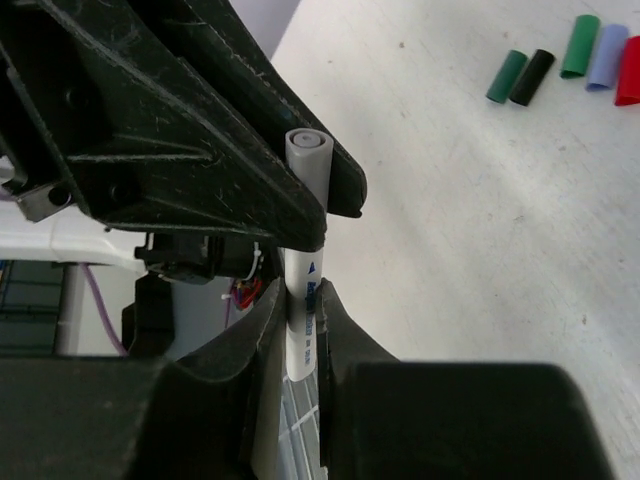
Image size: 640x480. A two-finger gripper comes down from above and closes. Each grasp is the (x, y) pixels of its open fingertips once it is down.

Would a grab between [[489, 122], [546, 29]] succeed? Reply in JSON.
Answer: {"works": true}

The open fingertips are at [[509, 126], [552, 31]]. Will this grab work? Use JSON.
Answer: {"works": true}

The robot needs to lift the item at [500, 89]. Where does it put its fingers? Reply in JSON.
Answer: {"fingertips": [[497, 136], [548, 19]]}

